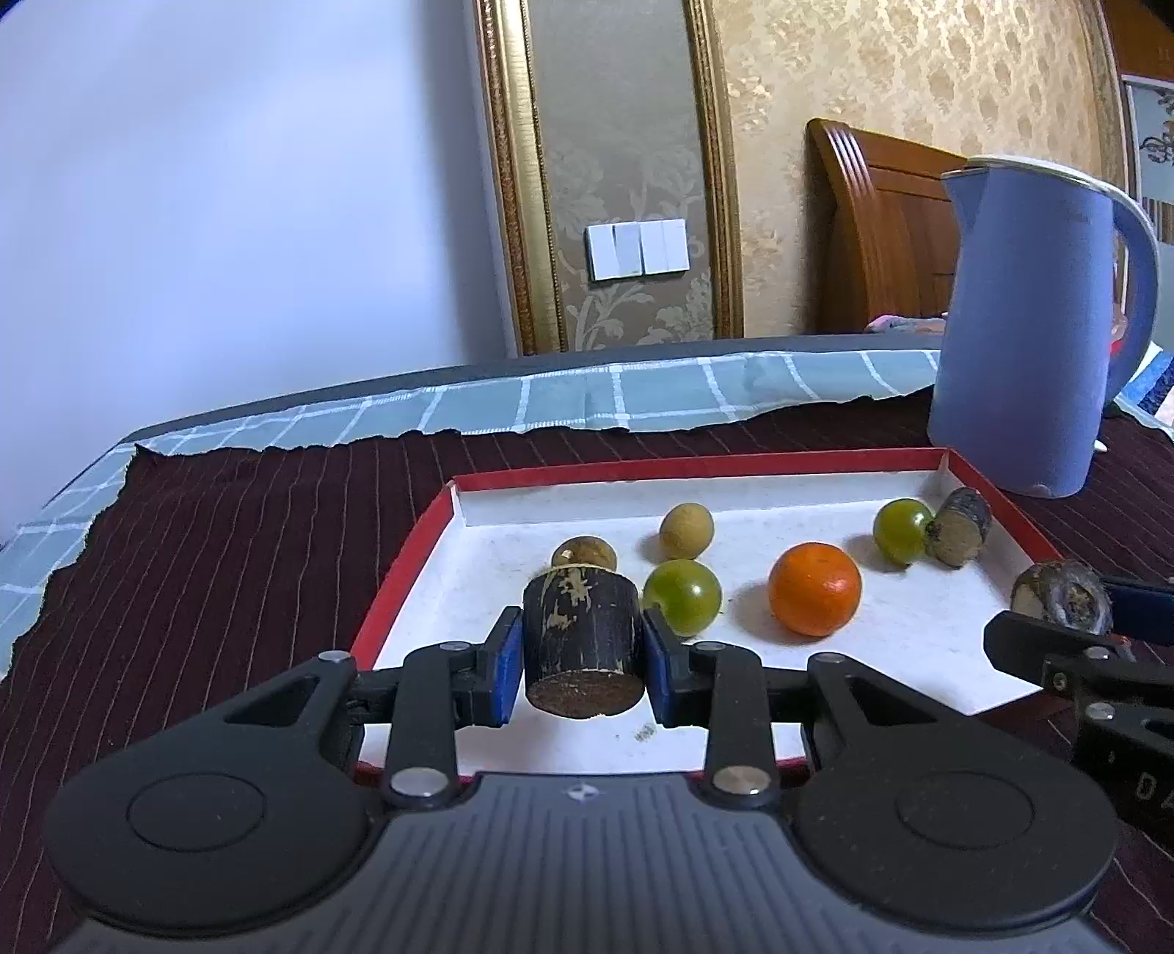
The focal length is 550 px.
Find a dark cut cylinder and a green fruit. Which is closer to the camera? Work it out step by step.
Dark cut cylinder: pixel (580, 614), depth ≈ 13.4 cm
Green fruit: pixel (687, 591), depth ≈ 22.4 cm
Depths: 13.4 < 22.4
Closer to the camera: dark cut cylinder
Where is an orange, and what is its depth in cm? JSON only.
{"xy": [813, 588], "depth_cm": 21.3}
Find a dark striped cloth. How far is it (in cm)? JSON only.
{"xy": [226, 564], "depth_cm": 31.6}
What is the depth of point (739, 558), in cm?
27.7
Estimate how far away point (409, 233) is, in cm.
79.3
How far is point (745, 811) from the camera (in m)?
0.055
